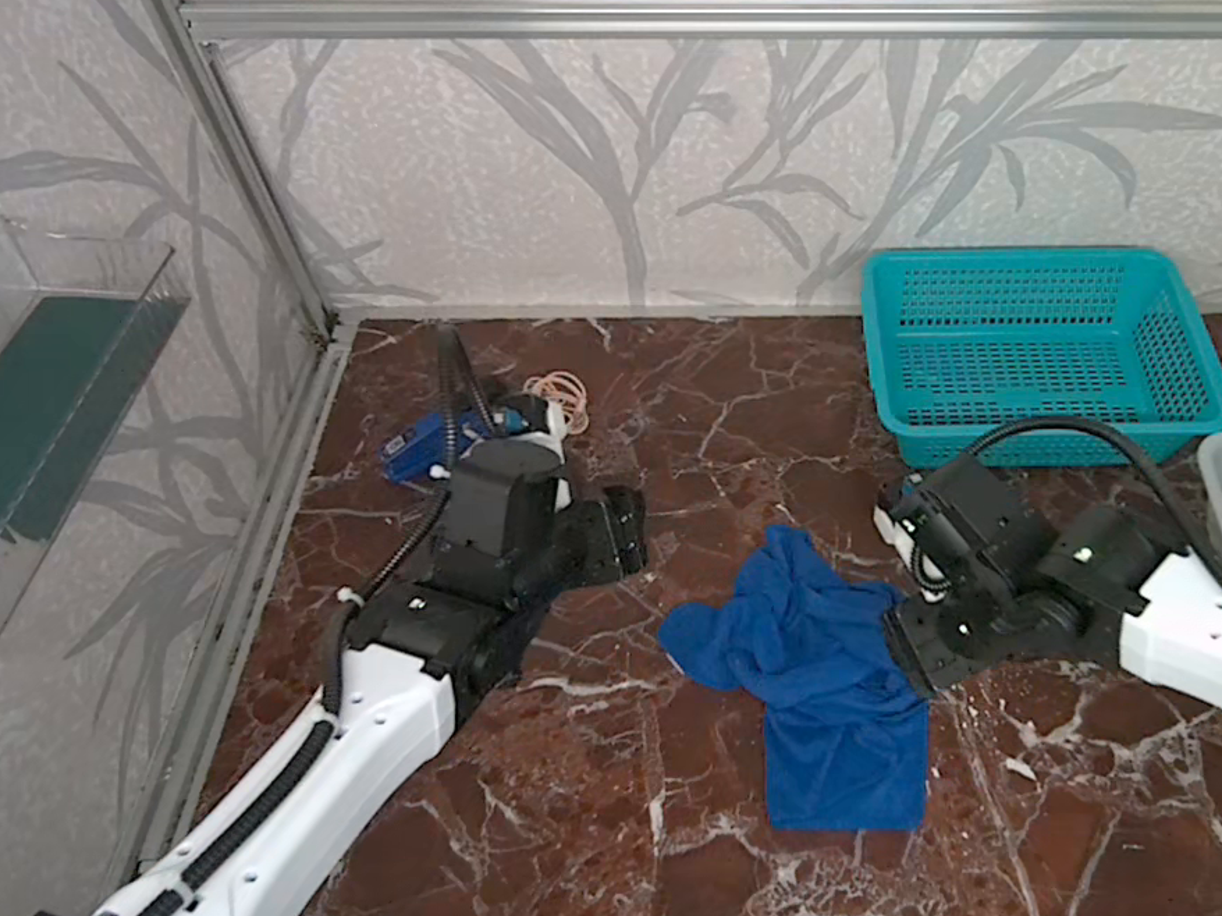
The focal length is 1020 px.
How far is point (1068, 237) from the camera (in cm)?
122.2
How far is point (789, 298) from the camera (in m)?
1.29
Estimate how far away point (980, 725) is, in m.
0.92
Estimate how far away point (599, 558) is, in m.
0.75
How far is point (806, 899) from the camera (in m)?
0.83
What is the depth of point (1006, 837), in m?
0.86
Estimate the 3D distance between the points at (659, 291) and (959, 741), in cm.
64.7
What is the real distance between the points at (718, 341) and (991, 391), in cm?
32.5
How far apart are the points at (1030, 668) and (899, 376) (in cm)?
37.4
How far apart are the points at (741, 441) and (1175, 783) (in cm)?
53.7
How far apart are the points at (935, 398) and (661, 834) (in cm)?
55.5
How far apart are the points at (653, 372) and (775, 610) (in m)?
0.37
